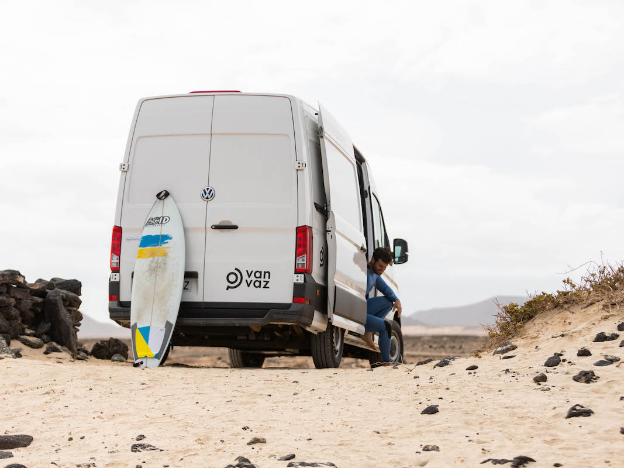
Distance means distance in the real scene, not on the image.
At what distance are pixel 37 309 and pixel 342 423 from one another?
7.21 meters

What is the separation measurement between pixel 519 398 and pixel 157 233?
3948 millimetres

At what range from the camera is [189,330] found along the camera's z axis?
8.10 m

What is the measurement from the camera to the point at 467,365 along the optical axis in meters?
7.17

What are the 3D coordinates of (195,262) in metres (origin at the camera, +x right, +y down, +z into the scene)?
(-1.21, 0.29, 7.87)

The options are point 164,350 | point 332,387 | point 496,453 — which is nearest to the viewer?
point 496,453

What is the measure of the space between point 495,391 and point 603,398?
2.77 feet

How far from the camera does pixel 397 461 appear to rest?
4.46 metres

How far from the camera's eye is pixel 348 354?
1098 cm

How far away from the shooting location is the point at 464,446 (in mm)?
4647

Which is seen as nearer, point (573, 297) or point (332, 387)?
point (332, 387)

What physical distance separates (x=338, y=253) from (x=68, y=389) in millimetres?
3109

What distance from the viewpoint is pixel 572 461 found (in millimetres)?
4234

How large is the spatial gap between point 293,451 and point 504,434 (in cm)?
133

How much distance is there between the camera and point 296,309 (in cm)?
756

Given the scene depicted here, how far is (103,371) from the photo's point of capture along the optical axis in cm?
757

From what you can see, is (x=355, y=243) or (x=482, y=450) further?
(x=355, y=243)

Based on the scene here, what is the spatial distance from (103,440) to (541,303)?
546 cm

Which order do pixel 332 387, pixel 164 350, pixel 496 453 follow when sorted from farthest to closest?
pixel 164 350, pixel 332 387, pixel 496 453

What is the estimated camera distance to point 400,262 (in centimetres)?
1078

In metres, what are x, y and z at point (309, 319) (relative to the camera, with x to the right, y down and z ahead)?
(-0.03, 0.86, 7.64)

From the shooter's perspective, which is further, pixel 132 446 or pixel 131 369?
pixel 131 369

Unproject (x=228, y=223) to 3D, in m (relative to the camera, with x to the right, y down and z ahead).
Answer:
(-0.85, -0.11, 7.79)
